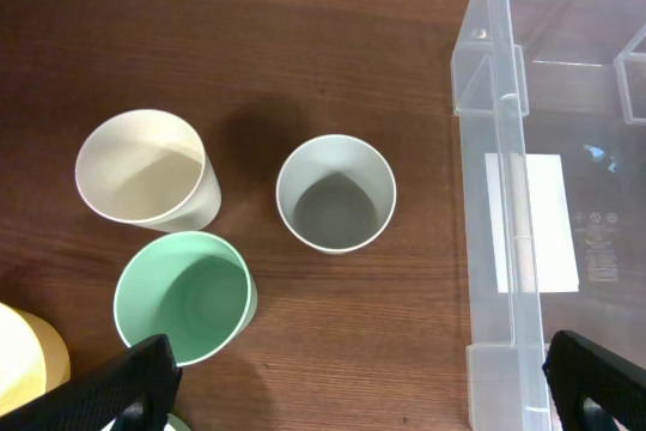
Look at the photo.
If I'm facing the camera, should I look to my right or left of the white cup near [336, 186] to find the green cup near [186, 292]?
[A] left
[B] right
B
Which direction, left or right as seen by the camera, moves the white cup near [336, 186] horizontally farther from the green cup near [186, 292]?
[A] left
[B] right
B
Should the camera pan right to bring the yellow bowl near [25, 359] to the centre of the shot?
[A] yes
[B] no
B
